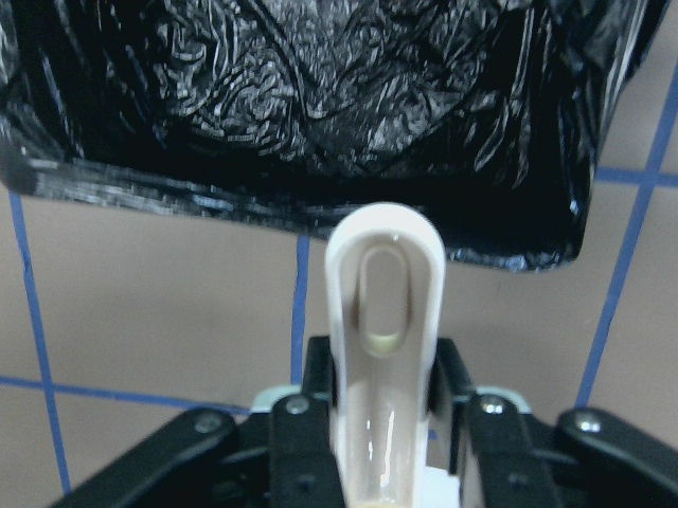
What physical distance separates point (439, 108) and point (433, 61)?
30 millimetres

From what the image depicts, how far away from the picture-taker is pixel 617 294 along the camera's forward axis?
1.182 ft

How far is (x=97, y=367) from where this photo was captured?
1.408ft

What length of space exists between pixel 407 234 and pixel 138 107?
28.6 cm

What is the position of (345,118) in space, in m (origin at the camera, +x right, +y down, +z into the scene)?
(0.002, -0.093, 0.339)

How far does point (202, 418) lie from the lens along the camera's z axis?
0.102 m

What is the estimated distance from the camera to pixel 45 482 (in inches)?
18.91

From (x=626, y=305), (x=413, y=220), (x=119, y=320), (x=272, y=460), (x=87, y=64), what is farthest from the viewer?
(x=119, y=320)

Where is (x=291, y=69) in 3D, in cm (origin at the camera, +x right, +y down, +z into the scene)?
(-3.5, -12.4, 33.2)

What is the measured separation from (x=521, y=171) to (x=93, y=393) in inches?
15.93

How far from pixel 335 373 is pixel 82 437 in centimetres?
42.3

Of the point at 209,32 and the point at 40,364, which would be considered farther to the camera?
the point at 40,364

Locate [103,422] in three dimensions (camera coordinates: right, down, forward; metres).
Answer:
(-0.221, 0.157, 0.450)

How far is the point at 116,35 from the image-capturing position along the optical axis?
1.066ft

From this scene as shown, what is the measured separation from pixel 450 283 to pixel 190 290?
20.6 cm

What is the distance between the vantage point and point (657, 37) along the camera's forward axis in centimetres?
29.9

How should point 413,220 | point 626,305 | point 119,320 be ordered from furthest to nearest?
point 119,320
point 626,305
point 413,220

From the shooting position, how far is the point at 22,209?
1.317ft

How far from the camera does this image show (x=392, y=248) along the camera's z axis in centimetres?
13.2

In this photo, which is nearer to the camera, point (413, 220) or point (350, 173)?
point (413, 220)

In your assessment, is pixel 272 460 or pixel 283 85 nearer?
pixel 272 460

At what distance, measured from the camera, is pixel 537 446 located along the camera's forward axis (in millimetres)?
104

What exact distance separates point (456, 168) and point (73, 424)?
413 mm
